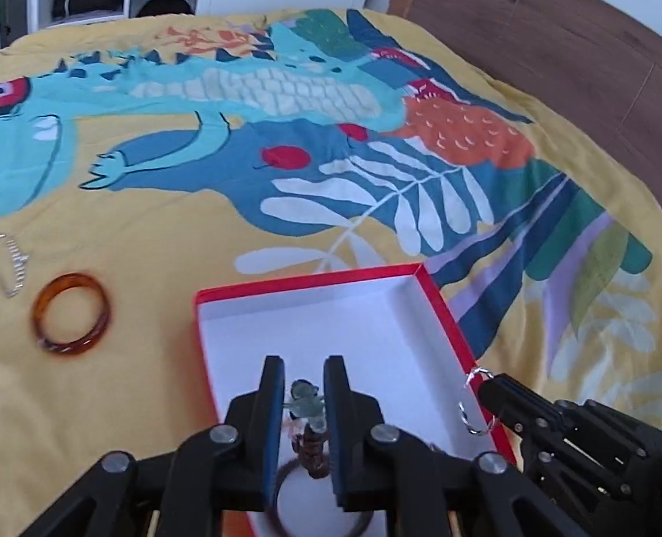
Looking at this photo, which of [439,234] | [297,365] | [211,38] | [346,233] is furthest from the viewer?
[211,38]

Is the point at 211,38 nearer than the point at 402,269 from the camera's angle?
No

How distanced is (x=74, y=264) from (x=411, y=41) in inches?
35.20

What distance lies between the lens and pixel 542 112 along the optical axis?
23.37 inches

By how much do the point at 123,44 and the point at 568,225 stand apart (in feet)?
3.146

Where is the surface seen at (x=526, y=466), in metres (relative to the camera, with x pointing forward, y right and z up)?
(0.123, 0.090, -0.088)

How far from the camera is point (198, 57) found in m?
0.604

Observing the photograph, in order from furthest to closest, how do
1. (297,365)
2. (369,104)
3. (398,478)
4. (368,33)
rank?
1. (368,33)
2. (369,104)
3. (297,365)
4. (398,478)

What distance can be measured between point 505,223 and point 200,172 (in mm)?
399

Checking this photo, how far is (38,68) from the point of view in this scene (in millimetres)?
461

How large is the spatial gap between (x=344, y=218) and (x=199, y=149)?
0.199 m

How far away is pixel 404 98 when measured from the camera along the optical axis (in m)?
0.632

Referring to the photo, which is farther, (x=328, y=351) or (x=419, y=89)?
(x=419, y=89)

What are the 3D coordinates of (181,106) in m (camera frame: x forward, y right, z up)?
(0.449, -0.215, 0.241)

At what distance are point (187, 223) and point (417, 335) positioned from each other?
24.3 centimetres

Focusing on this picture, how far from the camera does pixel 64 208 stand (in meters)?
0.285

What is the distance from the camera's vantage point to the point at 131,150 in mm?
368

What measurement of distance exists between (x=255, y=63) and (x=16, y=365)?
67.1cm

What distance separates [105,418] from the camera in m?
0.195

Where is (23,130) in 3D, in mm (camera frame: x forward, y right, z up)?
(346, -450, 210)

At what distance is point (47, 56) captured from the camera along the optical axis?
50.6 centimetres

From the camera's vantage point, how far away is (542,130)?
52.8cm

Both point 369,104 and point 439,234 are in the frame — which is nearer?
point 439,234
